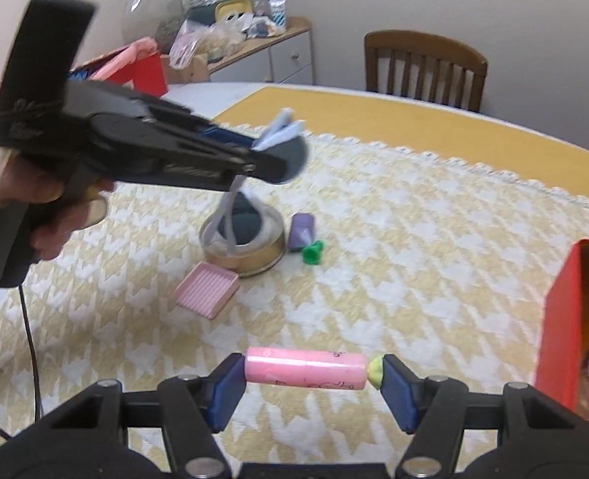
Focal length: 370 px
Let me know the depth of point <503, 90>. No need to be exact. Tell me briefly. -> Along the camera's viewing axis, point <503, 90> is 102 cm out.
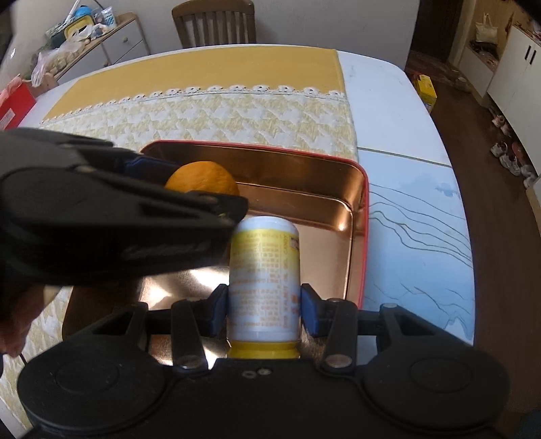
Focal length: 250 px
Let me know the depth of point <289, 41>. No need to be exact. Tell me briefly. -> Along the camera's viewing axis, point <289, 41> is 90 cm out.
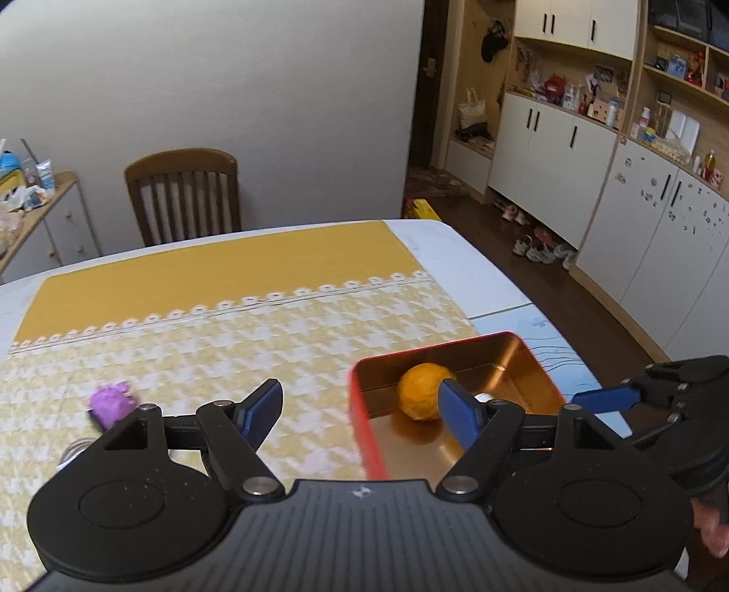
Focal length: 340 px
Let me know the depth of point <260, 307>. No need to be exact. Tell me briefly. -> Along the camera's viewing axis, point <260, 307> is 43 cm out.
